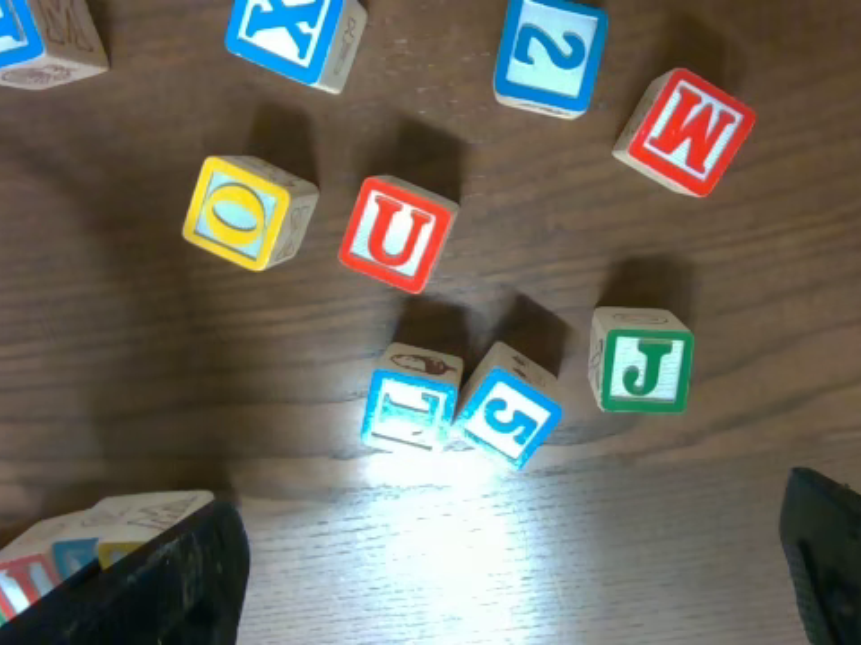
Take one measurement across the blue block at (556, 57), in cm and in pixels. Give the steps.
Physical size ≈ 3.0 cm
Endpoints: (500, 45), (598, 66)
Size in pixels = sqrt((598 - 500)^2 + (66 - 45)^2) = 100 px
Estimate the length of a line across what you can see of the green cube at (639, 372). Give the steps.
Physical size ≈ 3.7 cm
Endpoints: (638, 411), (643, 309)
Size in pixels = sqrt((643 - 638)^2 + (411 - 309)^2) = 102 px
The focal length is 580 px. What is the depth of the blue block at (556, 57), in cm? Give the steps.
Distance = focal length * physical size / size in pixels = 580 * 3.0 / 100 = 17.4 cm
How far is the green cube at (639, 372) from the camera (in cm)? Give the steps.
Distance = focal length * physical size / size in pixels = 580 * 3.7 / 102 = 21.0 cm
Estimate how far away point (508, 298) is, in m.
0.225
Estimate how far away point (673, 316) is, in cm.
21.3
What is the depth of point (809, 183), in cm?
21.0
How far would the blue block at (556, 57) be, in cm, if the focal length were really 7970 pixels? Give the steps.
Distance = focal length * physical size / size in pixels = 7970 * 3.0 / 100 = 239.1 cm
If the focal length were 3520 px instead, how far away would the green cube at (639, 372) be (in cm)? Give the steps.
Distance = focal length * physical size / size in pixels = 3520 * 3.7 / 102 = 127.7 cm
